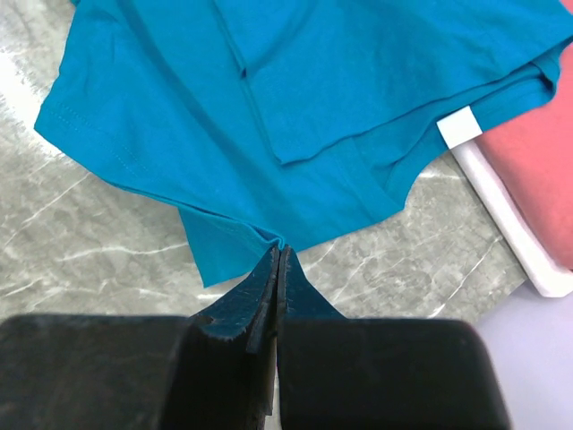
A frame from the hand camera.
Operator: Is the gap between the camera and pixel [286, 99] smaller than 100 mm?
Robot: nope
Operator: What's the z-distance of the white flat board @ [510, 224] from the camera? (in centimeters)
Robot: 32
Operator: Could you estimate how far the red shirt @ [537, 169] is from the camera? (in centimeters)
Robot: 28
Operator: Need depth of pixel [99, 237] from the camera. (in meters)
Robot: 0.26
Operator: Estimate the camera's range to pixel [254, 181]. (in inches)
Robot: 11
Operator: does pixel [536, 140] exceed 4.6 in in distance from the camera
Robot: yep
